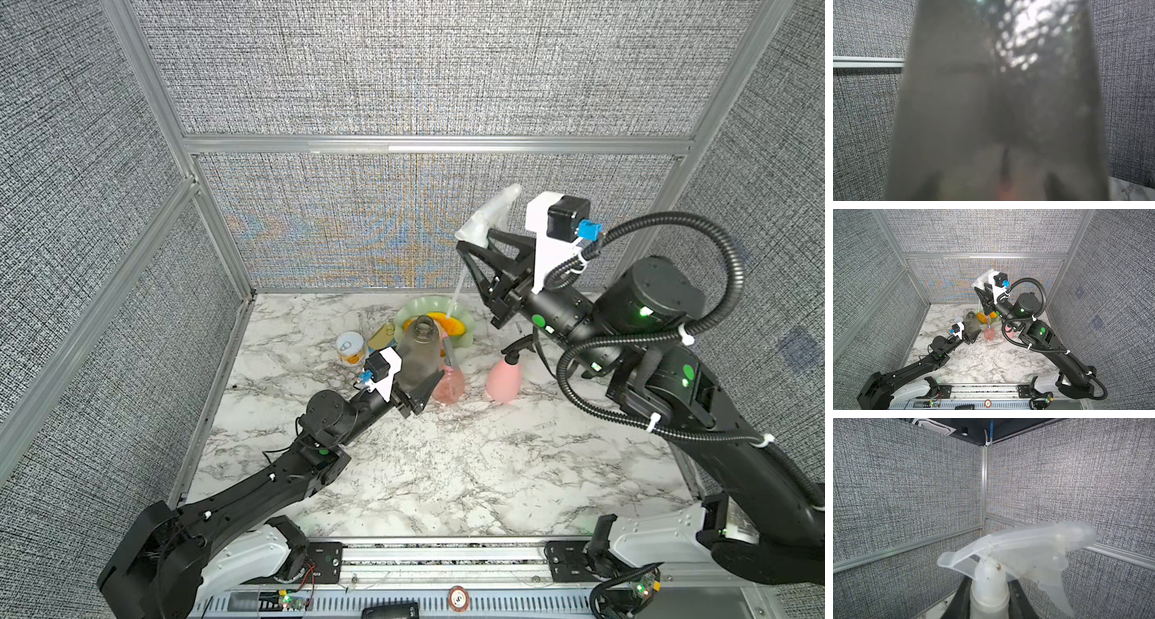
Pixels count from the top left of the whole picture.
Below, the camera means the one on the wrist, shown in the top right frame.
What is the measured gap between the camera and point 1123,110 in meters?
0.524

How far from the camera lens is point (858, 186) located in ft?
1.332

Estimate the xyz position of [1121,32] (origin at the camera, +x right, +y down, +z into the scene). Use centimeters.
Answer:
(44.1, -22.2, 49.3)

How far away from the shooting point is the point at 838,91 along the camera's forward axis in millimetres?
363

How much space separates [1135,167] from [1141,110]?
203mm

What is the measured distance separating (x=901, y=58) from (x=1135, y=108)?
0.835m

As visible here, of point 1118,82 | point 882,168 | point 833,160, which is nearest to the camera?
point 833,160

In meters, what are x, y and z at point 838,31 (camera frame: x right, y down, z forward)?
(-0.417, -0.174, 0.353)

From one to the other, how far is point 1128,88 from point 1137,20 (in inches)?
8.33

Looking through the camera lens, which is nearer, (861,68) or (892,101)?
(861,68)

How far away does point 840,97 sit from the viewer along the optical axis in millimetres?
367

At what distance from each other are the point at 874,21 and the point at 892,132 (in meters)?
0.339

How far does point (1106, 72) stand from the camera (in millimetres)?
536

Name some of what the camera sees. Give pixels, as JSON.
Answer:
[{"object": "bottle", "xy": [980, 102]}]

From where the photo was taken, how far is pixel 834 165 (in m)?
0.364

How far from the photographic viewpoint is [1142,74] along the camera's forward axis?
0.480 meters

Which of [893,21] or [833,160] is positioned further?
[893,21]

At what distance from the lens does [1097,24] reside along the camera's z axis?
529 millimetres
